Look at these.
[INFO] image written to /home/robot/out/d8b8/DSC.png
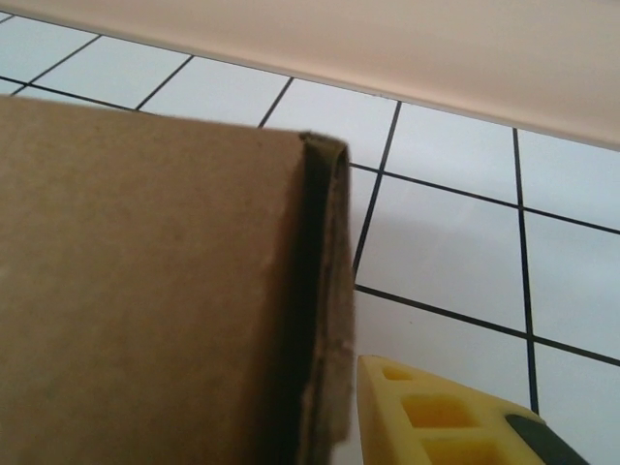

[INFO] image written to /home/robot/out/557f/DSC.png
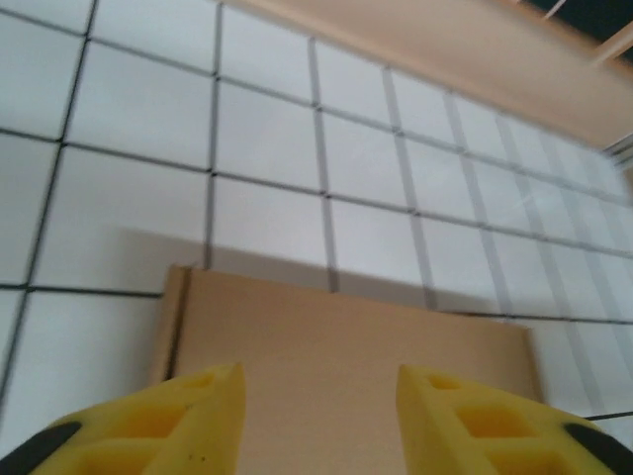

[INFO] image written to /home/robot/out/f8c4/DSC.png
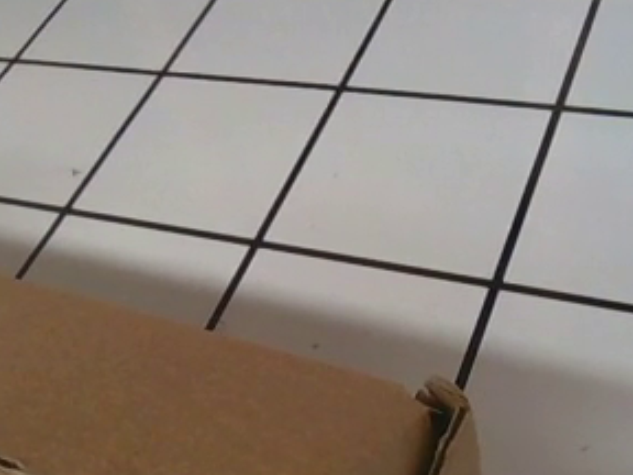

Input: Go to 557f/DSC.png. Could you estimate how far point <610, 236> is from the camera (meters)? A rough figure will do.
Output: 0.56 m
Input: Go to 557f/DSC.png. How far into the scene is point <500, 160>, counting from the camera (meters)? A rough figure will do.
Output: 0.50 m
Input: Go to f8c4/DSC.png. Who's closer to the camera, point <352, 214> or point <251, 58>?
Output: point <352, 214>
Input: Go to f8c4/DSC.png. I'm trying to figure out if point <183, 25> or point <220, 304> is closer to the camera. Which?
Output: point <220, 304>
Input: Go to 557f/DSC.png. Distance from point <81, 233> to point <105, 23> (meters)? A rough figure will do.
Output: 0.18 m
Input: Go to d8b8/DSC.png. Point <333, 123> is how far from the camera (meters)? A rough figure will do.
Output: 0.31 m
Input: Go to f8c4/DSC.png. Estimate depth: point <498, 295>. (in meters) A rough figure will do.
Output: 0.32 m
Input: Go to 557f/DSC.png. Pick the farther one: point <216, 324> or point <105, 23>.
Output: point <105, 23>
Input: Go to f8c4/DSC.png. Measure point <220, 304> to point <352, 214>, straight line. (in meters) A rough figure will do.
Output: 0.07 m
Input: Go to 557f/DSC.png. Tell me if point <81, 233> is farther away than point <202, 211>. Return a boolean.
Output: false
